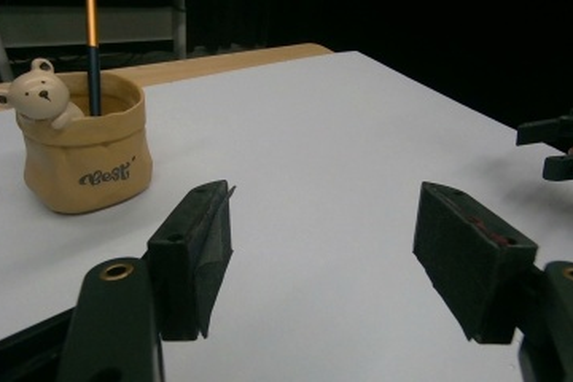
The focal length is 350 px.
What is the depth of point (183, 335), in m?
0.075
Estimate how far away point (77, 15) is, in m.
1.408
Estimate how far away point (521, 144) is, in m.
0.379
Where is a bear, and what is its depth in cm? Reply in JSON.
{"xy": [35, 94], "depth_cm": 18.7}
